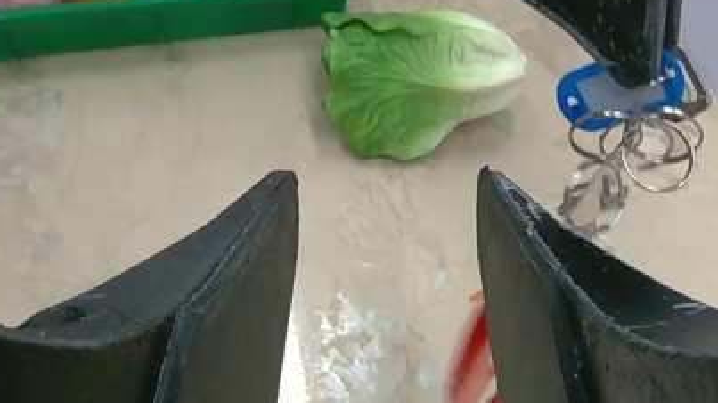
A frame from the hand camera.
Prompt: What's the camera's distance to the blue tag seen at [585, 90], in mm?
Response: 232

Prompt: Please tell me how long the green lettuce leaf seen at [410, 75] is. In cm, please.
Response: 16.5

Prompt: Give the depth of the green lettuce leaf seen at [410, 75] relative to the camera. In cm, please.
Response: 56.0

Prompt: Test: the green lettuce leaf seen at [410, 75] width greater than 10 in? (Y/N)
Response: N.

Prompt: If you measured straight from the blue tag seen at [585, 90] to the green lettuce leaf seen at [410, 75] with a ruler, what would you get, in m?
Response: 0.332

